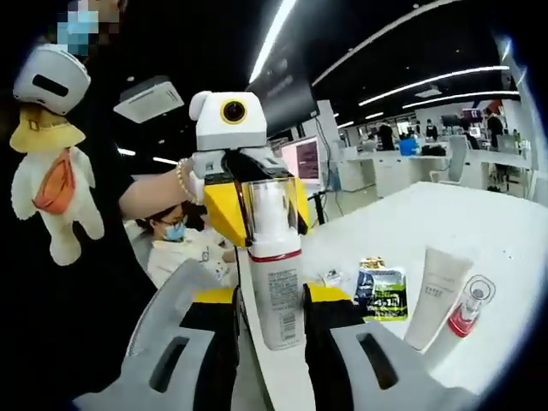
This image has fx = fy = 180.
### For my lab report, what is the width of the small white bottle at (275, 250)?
27 mm

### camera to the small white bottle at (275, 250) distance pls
90 mm

